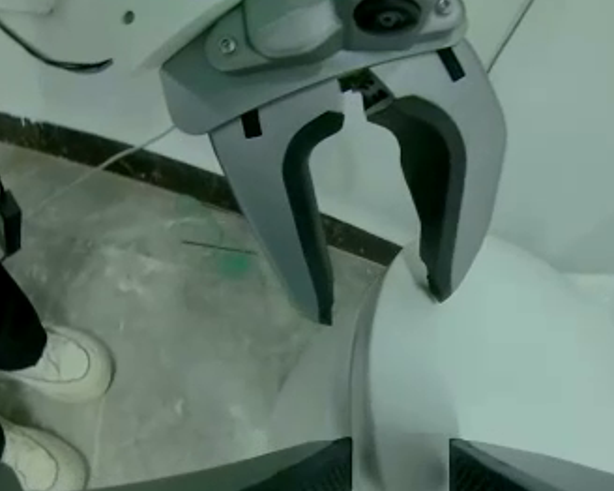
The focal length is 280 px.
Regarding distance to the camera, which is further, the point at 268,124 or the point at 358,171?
the point at 358,171

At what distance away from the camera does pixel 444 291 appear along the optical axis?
0.12 meters

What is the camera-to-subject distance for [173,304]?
51.0cm

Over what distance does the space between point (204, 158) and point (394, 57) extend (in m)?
0.61

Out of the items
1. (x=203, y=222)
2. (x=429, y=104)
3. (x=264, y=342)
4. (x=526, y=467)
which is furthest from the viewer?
(x=203, y=222)

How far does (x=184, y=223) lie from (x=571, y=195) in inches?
37.69

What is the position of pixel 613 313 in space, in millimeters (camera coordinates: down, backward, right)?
(79, -248, 439)

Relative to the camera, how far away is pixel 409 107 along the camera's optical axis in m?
0.10

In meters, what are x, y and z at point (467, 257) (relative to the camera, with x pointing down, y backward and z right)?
(0.003, -0.114, 0.071)

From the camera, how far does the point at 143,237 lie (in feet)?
1.89

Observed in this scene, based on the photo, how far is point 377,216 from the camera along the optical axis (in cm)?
74.0

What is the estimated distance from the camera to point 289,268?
110mm

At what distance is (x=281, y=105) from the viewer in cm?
9.5

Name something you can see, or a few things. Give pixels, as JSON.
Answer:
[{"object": "lid", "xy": [526, 340]}]

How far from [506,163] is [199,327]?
0.73 metres

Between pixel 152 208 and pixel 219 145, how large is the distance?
613mm

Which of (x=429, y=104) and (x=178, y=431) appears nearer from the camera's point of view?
(x=429, y=104)

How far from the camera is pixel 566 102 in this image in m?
0.41
